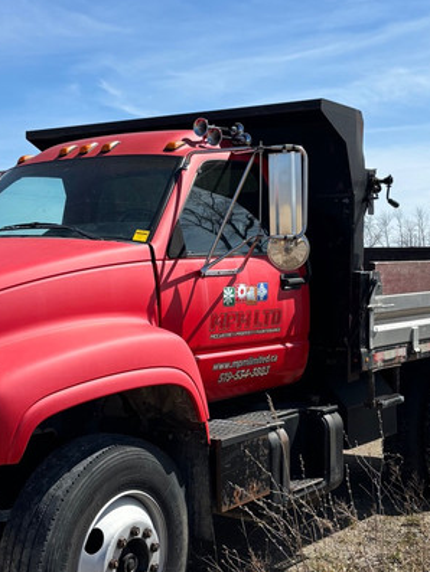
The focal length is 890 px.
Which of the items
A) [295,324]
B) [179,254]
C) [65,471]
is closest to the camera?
[65,471]

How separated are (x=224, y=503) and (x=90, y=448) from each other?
0.94m

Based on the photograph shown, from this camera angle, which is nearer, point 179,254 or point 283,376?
point 179,254

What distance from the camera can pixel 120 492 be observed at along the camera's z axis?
379cm

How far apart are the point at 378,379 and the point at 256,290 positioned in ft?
4.82

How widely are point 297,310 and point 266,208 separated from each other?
0.73 metres

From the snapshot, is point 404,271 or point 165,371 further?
point 404,271

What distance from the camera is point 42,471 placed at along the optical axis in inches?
142

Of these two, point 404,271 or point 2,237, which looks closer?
point 2,237

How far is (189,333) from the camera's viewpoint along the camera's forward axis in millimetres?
4582

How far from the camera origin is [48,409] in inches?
138

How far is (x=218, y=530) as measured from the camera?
598 centimetres

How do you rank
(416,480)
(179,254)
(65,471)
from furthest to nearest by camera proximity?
(416,480), (179,254), (65,471)

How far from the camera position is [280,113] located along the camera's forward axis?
558cm

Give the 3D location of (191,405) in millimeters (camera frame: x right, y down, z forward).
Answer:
(-115, 575, 4281)

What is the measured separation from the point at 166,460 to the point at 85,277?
923 millimetres

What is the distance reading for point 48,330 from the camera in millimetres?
3800

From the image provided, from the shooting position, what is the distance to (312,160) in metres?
5.87

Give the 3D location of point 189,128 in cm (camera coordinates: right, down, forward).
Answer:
(-16, -100, 566)

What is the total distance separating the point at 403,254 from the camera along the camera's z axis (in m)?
8.23

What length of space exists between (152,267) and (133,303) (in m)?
0.24

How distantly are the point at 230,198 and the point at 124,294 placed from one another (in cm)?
110

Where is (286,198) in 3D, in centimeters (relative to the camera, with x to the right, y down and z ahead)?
(36, -45, 456)
